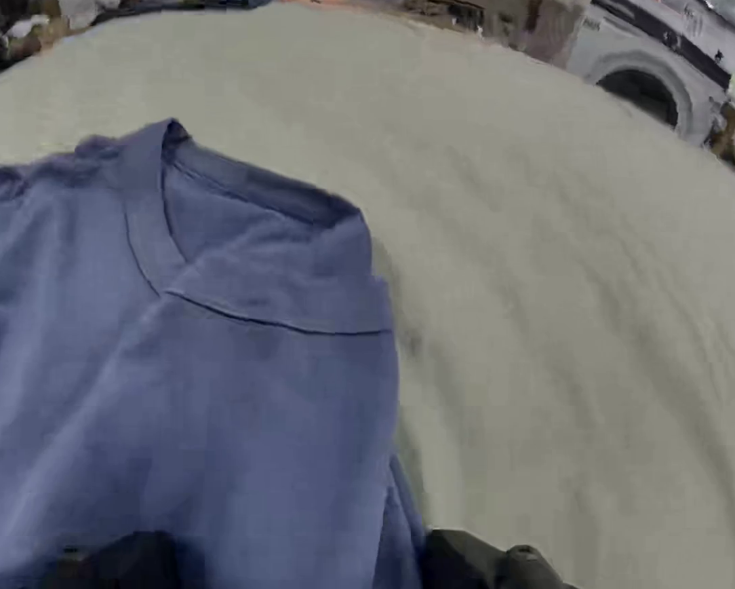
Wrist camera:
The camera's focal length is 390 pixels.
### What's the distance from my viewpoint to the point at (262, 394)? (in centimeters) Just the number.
10.1

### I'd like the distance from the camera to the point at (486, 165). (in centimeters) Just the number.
22.7

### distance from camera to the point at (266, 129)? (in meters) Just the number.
0.222

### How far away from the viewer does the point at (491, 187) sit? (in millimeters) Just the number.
210

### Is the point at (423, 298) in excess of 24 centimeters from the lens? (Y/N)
N.

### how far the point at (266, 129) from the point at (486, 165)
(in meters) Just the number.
0.134

